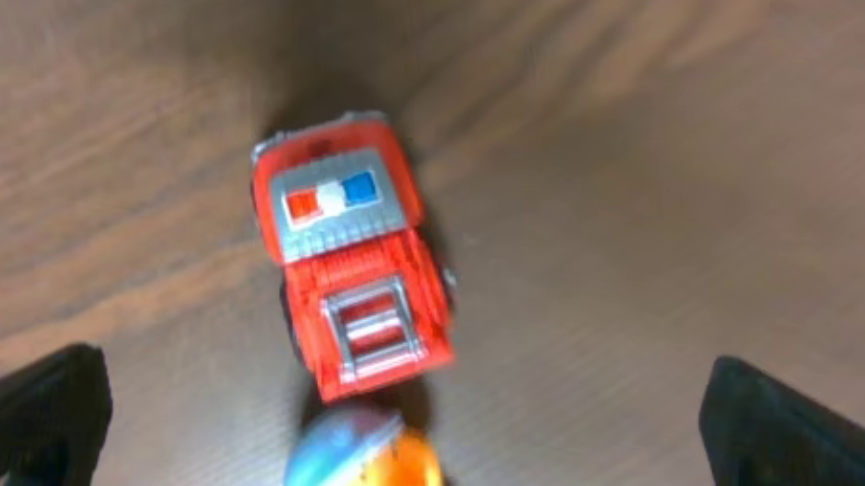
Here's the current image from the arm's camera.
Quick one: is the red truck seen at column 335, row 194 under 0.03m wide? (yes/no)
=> no
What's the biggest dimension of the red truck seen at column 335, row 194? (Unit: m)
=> Approximately 0.094m.
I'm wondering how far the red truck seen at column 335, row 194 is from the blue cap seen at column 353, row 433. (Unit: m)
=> Looks like 0.090m.
